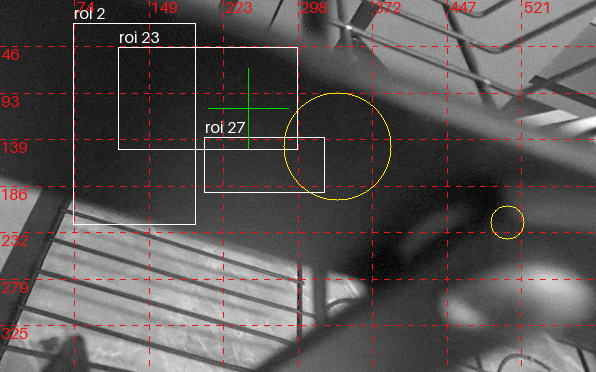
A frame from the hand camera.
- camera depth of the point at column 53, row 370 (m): 0.079
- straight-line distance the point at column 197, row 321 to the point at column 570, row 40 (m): 0.428
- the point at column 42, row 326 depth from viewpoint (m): 0.226
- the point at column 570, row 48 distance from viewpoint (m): 0.464
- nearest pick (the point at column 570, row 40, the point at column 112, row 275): point at column 112, row 275
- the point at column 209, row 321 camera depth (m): 0.271
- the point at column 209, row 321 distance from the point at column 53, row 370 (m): 0.197
